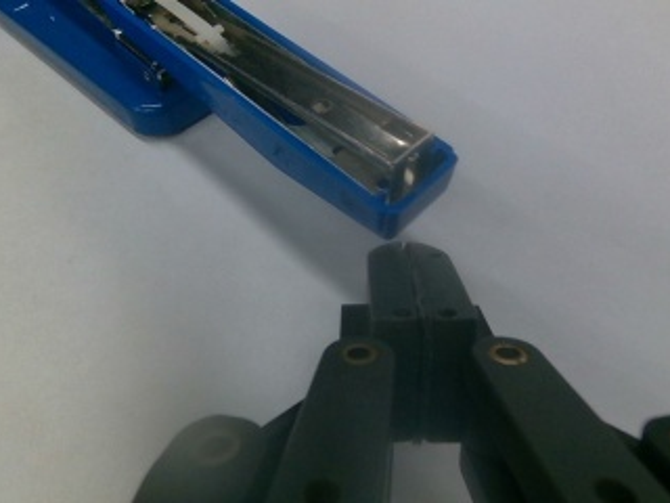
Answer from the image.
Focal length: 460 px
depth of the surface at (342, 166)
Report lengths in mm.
Approximately 98 millimetres.

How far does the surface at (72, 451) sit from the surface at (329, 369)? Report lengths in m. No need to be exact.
I'd say 0.07 metres.

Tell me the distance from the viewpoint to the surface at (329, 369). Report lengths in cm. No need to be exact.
It's 7 centimetres away.

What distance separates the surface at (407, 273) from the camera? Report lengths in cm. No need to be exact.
Approximately 9 centimetres.

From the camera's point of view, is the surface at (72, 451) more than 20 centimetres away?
no

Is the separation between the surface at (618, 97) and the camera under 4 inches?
no

